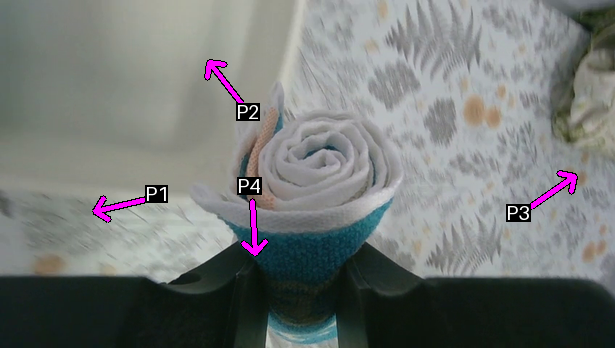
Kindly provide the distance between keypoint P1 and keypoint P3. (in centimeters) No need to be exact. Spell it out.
seventy-three centimetres
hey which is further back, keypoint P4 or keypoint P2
keypoint P2
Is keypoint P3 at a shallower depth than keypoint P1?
no
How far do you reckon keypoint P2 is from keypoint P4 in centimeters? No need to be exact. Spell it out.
twenty-five centimetres
